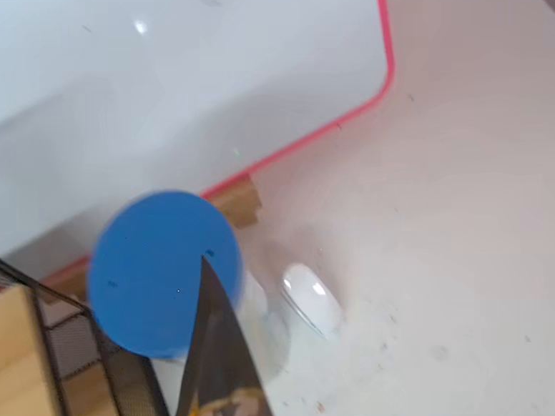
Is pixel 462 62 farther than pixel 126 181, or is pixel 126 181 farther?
pixel 462 62

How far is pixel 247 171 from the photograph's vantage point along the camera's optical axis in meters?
0.384

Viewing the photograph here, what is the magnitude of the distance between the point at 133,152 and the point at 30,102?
7.3cm

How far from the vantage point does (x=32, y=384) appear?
0.225 metres

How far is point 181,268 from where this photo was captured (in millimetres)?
196

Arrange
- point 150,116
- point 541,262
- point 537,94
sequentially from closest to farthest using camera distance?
point 150,116, point 541,262, point 537,94

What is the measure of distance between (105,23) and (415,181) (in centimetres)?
26.7

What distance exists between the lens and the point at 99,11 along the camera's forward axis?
28.7 centimetres

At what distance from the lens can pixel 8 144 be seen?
305mm

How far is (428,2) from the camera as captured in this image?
493 mm

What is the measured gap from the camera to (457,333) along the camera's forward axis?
0.366 m

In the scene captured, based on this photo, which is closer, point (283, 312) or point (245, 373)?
point (245, 373)

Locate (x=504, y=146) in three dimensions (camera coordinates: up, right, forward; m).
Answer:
(0.045, 0.183, 0.423)

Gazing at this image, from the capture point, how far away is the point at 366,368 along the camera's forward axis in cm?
36.4

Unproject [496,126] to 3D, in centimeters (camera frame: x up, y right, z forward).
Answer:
(6.2, 18.0, 43.1)

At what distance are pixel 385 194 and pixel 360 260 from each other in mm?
59

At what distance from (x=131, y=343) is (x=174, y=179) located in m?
0.193

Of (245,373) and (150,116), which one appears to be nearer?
(245,373)

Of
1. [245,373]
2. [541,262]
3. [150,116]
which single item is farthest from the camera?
[541,262]

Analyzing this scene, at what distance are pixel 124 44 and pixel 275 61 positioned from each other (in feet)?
0.340

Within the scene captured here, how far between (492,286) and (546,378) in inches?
2.65

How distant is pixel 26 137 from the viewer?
1.008 ft

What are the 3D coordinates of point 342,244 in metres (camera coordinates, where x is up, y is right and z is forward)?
(-0.030, 0.051, 0.405)
